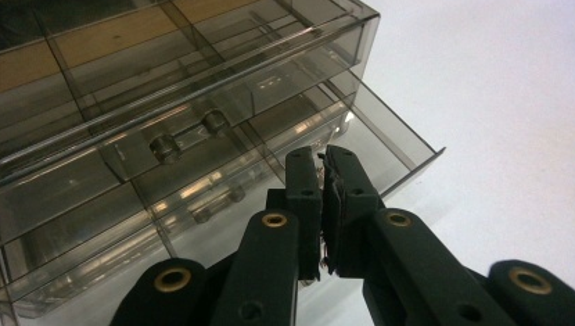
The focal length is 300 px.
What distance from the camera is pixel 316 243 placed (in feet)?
0.261

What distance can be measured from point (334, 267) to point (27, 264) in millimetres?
200

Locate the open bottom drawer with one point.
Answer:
[383, 144]

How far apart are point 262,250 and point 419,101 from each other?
0.252 m

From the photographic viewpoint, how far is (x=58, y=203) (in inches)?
4.81

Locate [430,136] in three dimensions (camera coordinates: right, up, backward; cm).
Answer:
(11.9, 2.2, -24.9)

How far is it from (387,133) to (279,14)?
0.117 m

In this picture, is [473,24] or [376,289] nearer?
[376,289]

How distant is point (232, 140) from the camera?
22.8cm

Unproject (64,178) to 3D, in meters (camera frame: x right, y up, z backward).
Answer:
(-0.086, -0.006, -0.115)

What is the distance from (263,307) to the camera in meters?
0.049

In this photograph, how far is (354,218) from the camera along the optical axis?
0.079 metres

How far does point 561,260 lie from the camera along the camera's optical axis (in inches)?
7.82

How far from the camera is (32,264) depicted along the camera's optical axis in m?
0.182

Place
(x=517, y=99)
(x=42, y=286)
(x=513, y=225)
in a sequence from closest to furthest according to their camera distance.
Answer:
(x=42, y=286)
(x=513, y=225)
(x=517, y=99)

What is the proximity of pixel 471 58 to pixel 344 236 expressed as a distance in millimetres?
310

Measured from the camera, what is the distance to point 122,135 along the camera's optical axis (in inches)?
4.68

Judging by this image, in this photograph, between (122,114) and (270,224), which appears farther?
(122,114)
